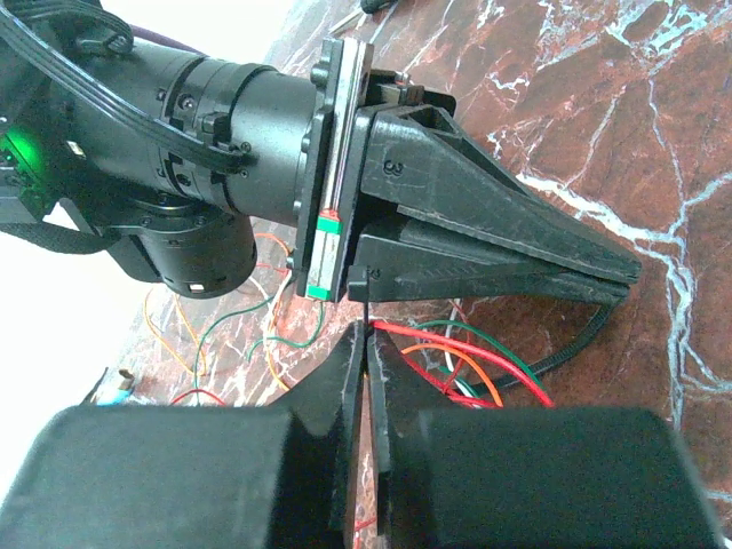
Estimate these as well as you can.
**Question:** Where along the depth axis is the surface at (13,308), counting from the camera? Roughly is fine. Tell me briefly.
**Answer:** That's 547 mm.

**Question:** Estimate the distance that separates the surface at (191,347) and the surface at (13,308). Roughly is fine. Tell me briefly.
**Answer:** I get 303 mm.

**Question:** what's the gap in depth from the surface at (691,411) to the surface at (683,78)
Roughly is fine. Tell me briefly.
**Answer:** by 39 mm

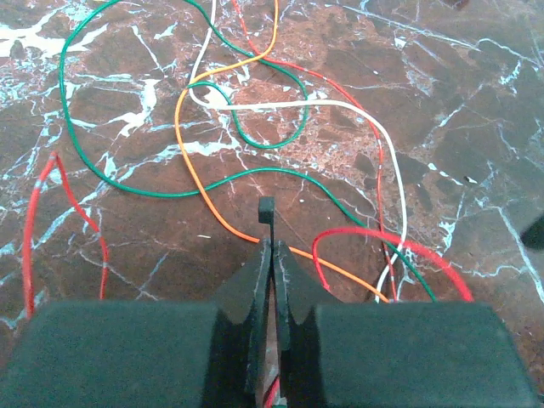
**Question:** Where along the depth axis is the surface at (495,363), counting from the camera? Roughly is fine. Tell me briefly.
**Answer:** That's 31 mm.

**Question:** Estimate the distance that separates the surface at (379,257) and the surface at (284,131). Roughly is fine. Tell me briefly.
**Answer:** I get 92 mm.

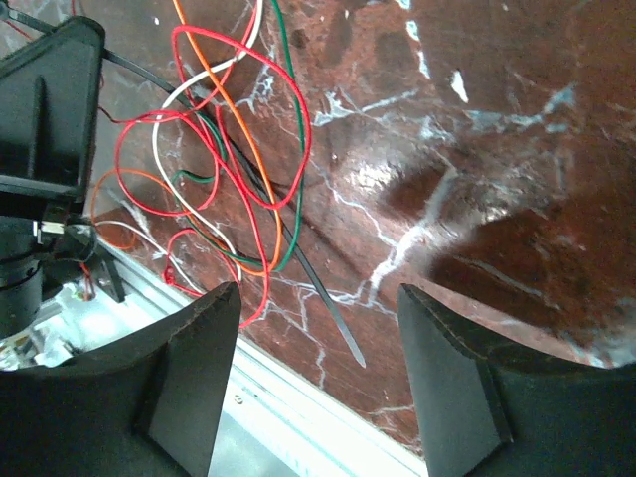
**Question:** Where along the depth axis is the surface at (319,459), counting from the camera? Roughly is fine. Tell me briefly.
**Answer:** That's 293 mm.

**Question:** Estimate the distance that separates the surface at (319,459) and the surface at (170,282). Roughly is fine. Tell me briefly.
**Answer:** I get 187 mm.

